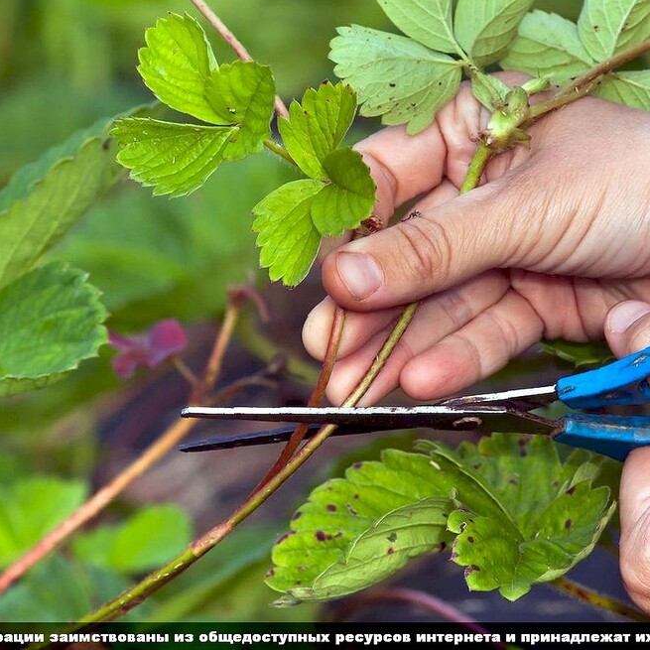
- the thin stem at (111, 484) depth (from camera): 20 in
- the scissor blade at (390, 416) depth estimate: 18 in
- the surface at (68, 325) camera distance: 19 in
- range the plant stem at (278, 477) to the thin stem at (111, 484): 4 in
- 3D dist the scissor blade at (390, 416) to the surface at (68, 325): 4 in
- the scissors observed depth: 18 in
